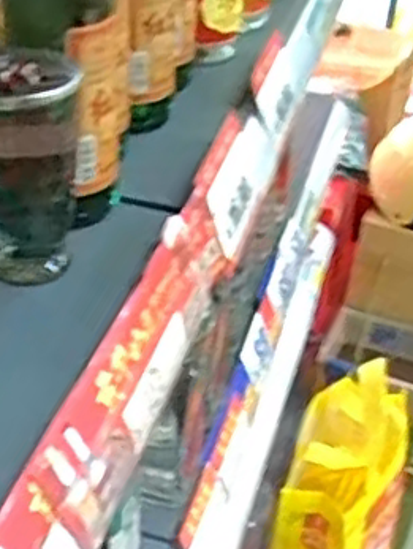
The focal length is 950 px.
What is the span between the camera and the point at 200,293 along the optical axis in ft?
1.814

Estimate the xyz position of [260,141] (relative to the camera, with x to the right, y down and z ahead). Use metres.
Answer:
(0.038, -0.095, 0.689)

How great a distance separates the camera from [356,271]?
1666mm

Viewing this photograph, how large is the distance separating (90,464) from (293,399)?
1301 mm

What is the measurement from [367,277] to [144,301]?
121.5 centimetres

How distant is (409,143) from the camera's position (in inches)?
65.05

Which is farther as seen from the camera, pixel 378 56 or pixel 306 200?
pixel 378 56

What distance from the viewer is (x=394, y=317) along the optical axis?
1.702 meters

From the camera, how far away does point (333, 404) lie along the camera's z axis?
1.324 meters

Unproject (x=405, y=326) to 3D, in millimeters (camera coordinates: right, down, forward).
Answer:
(356, 94, 1713)

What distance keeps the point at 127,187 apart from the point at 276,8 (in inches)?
12.13

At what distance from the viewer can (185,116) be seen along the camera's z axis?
0.669 metres

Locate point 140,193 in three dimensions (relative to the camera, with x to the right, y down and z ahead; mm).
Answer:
(-43, -51, 604)

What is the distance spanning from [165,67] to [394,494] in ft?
2.833

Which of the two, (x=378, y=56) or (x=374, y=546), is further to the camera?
(x=378, y=56)

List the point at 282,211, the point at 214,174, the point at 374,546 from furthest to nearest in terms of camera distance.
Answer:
the point at 374,546
the point at 282,211
the point at 214,174

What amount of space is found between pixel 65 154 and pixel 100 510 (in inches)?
7.45

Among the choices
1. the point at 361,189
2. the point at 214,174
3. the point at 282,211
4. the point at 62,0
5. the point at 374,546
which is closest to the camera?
the point at 62,0

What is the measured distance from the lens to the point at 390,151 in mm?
1680

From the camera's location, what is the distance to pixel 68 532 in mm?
393

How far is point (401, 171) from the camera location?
1707mm

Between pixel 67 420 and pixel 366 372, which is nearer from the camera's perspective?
pixel 67 420

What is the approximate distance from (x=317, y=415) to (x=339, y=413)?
0.129ft
